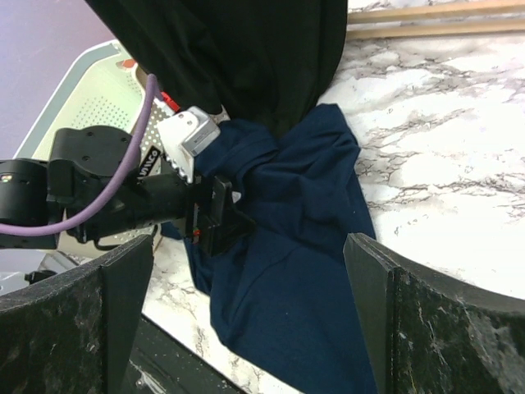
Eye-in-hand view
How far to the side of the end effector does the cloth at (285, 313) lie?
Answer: Right: 3.0 cm
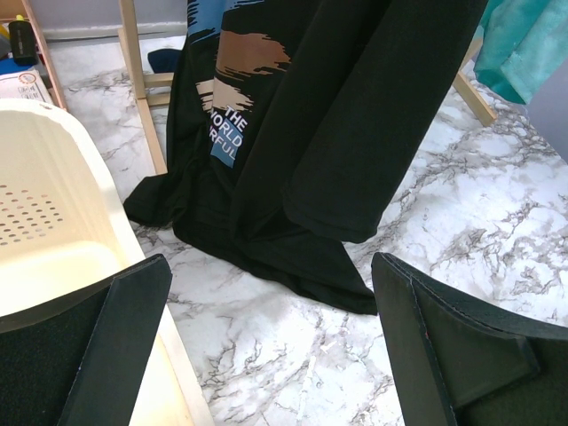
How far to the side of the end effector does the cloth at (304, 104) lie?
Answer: Right: 2.2 cm
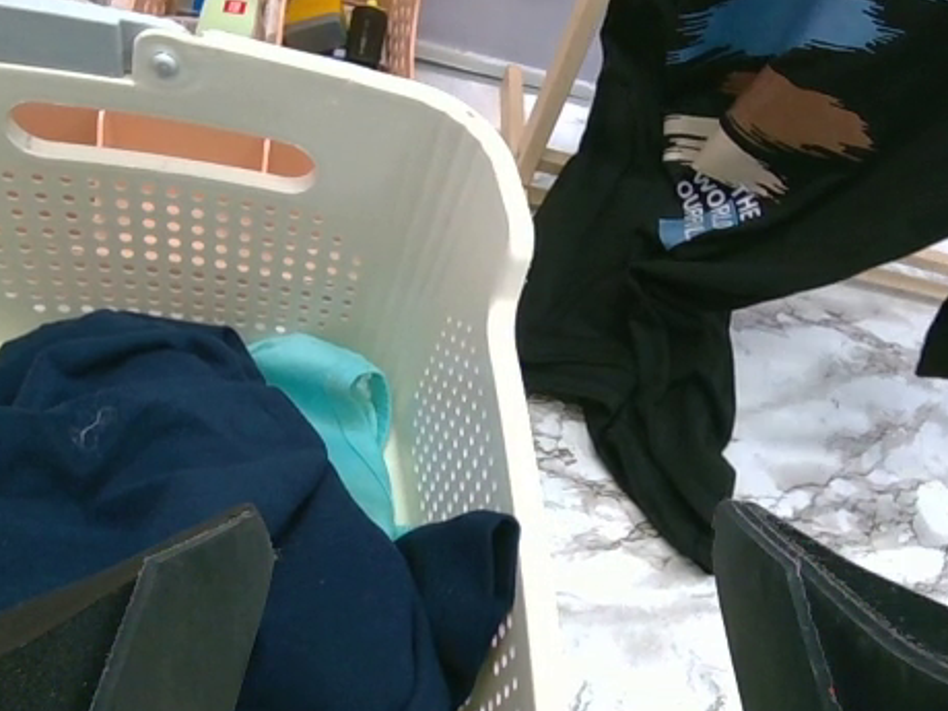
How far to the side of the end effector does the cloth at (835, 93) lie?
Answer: Right: 17.1 cm
